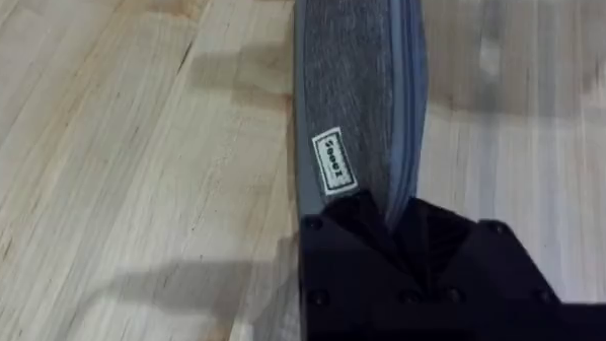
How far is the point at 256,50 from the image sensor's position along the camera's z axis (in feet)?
0.96

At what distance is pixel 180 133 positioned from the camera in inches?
10.22

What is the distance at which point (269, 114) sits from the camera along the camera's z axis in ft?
0.90

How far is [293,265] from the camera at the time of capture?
239 millimetres

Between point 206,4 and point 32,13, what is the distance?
0.431 feet

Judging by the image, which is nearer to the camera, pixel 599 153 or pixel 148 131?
pixel 148 131

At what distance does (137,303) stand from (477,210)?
0.24 metres

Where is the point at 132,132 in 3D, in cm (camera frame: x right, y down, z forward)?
(-12.0, -2.7, 25.5)

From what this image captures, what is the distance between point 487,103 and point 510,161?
0.05 m

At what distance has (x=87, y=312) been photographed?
214 mm

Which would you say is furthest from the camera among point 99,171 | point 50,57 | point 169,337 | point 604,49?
point 604,49

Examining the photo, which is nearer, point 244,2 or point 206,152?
point 206,152

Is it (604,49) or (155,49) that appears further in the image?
(604,49)

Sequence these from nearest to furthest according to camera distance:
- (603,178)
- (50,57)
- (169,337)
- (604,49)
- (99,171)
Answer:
(169,337) < (99,171) < (50,57) < (603,178) < (604,49)

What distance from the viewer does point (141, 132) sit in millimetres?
256

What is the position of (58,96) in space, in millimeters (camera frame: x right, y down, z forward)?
(-174, -52, 258)

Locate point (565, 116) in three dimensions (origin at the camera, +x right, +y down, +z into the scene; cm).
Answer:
(21.2, -4.4, 30.5)

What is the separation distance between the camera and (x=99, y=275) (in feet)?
0.73

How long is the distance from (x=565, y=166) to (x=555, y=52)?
10.9 centimetres

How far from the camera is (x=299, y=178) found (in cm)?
24.4

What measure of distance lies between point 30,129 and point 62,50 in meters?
0.07

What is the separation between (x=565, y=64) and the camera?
1.063 feet

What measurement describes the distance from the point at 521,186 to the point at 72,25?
14.18 inches
